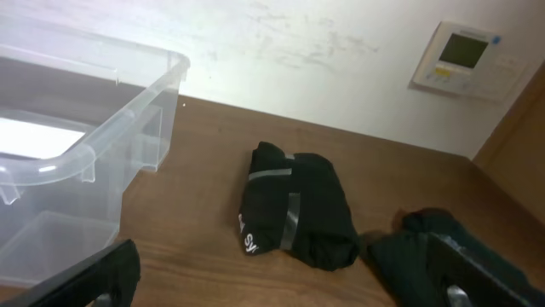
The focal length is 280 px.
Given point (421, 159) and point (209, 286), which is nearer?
point (209, 286)

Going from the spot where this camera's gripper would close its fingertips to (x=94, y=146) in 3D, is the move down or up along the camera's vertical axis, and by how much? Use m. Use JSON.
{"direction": "up", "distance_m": 0.039}

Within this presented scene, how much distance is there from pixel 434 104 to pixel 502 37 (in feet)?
0.545

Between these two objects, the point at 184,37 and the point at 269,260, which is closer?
the point at 269,260

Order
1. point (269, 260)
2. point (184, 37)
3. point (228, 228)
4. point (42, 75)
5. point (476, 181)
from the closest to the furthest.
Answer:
1. point (269, 260)
2. point (228, 228)
3. point (42, 75)
4. point (184, 37)
5. point (476, 181)

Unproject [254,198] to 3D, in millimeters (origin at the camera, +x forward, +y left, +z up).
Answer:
(306, 18, -51)

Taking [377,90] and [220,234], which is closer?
[220,234]

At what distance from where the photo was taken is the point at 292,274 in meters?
0.284

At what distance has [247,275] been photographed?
27.0 centimetres

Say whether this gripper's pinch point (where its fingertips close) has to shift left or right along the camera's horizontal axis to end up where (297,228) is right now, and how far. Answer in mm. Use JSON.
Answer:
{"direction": "right", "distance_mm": 28}

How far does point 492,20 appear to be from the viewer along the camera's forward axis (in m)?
0.523

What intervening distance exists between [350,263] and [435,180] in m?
0.351

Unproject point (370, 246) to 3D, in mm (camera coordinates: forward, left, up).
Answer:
(316, -116, -107)

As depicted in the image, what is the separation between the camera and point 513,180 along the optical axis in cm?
58.9

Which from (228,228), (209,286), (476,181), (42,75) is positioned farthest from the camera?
(476,181)

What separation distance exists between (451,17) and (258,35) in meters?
0.370

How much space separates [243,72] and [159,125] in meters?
0.284

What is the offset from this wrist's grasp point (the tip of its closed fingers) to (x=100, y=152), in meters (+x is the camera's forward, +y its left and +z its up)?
(0.088, 0.113, 0.035)

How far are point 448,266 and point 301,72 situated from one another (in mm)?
539

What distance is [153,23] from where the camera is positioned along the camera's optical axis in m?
0.524

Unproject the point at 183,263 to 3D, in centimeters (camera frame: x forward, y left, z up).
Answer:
(26.5, 8.3, -10.7)

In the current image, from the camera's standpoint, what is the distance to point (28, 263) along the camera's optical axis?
20.7 cm

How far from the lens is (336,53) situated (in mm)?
555

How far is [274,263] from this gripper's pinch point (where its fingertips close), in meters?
0.212

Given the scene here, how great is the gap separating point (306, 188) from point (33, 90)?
0.413 metres

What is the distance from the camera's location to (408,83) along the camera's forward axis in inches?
23.18

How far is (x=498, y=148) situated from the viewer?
0.633 meters
